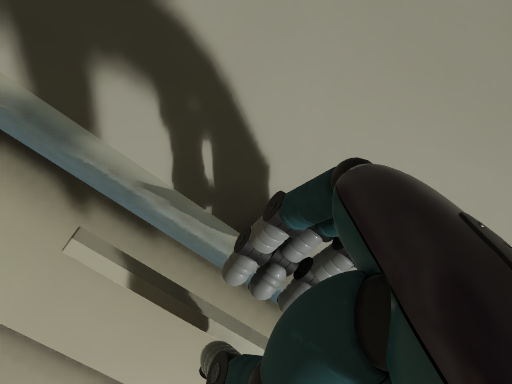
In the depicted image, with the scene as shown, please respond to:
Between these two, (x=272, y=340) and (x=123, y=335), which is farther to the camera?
(x=123, y=335)

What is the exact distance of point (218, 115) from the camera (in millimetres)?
239

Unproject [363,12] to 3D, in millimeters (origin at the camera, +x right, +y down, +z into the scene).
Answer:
(80, -133, 306)

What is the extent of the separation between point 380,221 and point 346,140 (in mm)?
181

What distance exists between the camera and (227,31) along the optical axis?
0.822 ft

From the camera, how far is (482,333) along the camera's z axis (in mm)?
72

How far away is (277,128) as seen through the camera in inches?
10.07

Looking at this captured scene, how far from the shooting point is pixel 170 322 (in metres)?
0.248

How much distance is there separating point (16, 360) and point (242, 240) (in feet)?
0.457

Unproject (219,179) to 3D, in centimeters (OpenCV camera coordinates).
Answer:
(-2.1, -0.7, 23.3)

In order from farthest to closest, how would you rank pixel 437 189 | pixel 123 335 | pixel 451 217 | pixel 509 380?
pixel 437 189 → pixel 123 335 → pixel 451 217 → pixel 509 380

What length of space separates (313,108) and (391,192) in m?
0.167

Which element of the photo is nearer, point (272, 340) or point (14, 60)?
point (272, 340)

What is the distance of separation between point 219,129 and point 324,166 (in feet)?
0.245

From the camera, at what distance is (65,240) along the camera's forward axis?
0.760 ft

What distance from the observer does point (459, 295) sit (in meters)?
0.079

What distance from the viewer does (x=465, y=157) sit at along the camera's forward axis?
0.332 meters

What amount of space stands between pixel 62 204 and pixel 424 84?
27.5cm

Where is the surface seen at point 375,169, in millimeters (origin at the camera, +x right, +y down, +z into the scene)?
(37, -7, 128)

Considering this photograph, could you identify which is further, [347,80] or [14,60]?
[347,80]

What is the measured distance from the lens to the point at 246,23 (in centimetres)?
25.8

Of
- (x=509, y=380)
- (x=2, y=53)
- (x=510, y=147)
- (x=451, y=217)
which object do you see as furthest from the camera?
(x=510, y=147)

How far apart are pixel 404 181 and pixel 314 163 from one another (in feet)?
0.479
